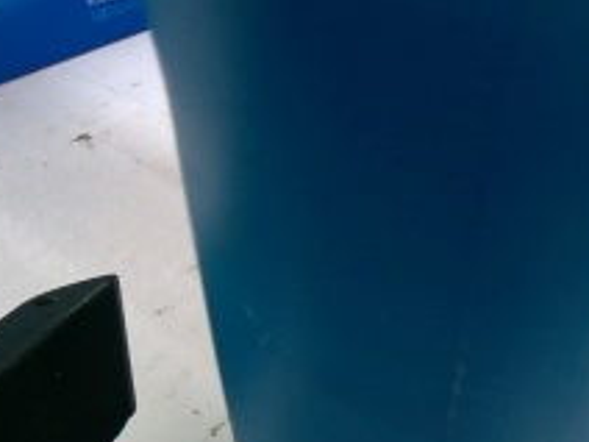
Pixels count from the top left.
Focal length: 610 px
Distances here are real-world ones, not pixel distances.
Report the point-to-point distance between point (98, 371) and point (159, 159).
approx. 21.5 centimetres

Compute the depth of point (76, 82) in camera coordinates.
approx. 36.1 centimetres

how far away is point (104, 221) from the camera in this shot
approx. 26.0 centimetres

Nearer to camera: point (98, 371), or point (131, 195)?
point (98, 371)

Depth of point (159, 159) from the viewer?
approx. 29.4 centimetres

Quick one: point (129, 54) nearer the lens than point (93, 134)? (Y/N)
N

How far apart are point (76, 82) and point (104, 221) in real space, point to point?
approx. 13.5 centimetres

